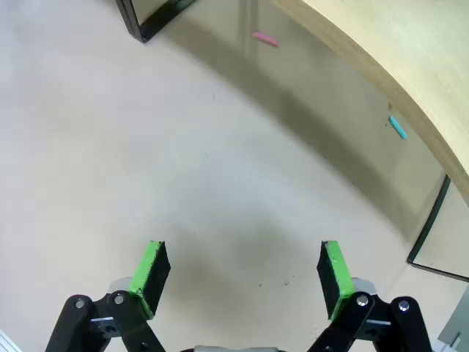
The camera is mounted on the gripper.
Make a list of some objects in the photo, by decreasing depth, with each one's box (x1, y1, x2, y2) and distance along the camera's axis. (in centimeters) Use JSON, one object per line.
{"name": "blue chalk stick", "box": [388, 115, 407, 139], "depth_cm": 26.9}
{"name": "pink chalk stick", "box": [252, 32, 279, 47], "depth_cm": 25.6}

